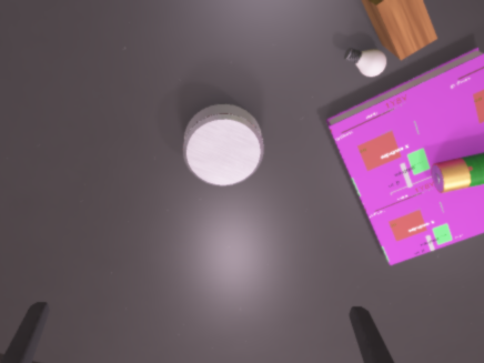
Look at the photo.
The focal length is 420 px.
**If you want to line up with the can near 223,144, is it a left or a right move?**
Right.

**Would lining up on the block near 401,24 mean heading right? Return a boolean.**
True

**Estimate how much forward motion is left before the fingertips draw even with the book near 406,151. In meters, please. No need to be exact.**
0.32 m.

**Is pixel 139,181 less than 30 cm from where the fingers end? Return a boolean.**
False

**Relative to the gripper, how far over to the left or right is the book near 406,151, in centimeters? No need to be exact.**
Right 22 cm.

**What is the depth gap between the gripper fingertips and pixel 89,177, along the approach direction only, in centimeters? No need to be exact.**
34 cm.

